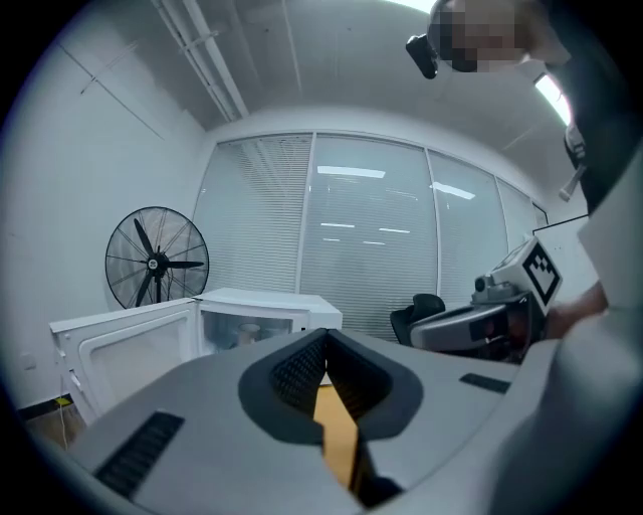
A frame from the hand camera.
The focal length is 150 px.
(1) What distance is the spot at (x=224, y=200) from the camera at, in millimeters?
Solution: Approximately 1163 millimeters.
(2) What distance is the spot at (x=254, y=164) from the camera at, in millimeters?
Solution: Approximately 1196 millimeters.
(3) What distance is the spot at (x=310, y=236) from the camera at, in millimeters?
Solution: Approximately 1103 millimeters.
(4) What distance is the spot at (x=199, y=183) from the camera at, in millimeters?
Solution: Approximately 1169 millimeters.
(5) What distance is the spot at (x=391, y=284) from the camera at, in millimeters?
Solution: Approximately 1051 millimeters.
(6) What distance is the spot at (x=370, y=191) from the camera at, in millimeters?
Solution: Approximately 1134 millimeters.
